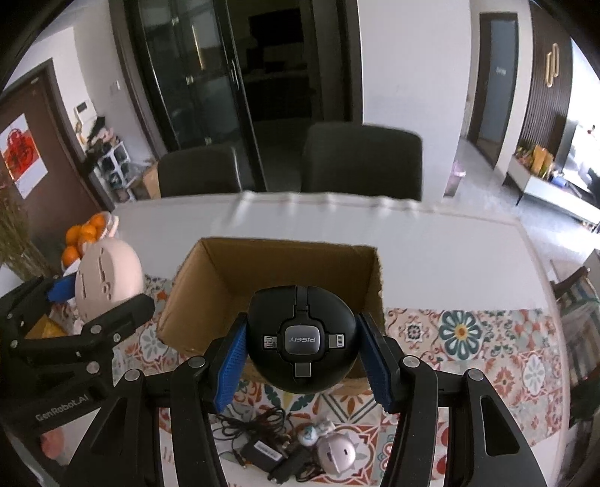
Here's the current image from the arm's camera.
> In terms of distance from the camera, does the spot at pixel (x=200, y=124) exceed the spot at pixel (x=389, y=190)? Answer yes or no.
Yes
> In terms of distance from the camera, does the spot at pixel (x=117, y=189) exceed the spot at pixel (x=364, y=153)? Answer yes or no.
Yes
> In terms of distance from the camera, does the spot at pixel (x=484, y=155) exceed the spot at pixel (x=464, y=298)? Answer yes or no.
Yes
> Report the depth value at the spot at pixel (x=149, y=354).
344mm
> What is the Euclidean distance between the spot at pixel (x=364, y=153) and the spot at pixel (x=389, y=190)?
139mm
